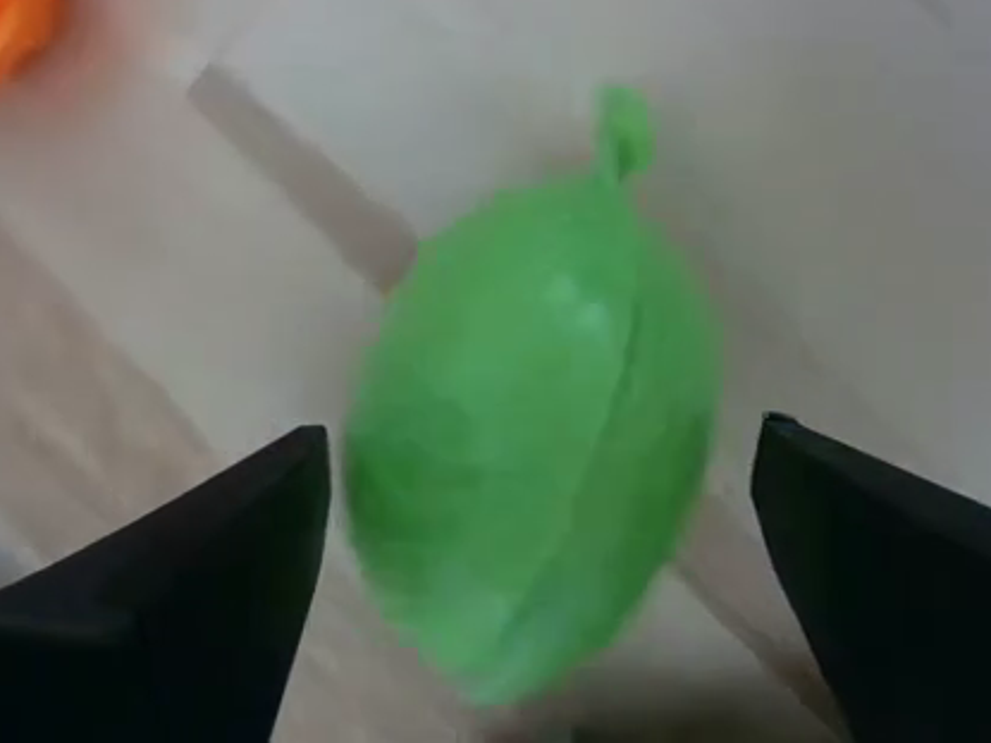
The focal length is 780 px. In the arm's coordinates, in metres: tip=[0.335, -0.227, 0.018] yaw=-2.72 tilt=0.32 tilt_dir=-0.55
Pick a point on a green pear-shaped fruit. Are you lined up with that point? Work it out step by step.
Green pear-shaped fruit: pixel (526, 445)
Going straight down, the gripper lands at: (534, 456)
Offset right in the picture ≈ 0.001 m
Offset up in the picture ≈ 0.006 m
Picture right, in the arm's axes = (cos(yaw), sin(yaw)) = (cos(-2.72), sin(-2.72)) = (-0.912, -0.409)
Picture up, in the arm's axes = (-sin(yaw), cos(yaw)) = (0.409, -0.912)
Move = offset right × picture right + offset up × picture up = 0.001 × (-0.912, -0.409) + 0.006 × (0.409, -0.912) = (0.002, -0.006) m
Goal = tip + move = (0.335, -0.227) + (0.002, -0.006) = (0.337, -0.233) m
Distance to move = √(0.002² + (-0.006)²) = 0.006 m
Lined up (within 0.02 m)? 0.006 < 0.02, so yes
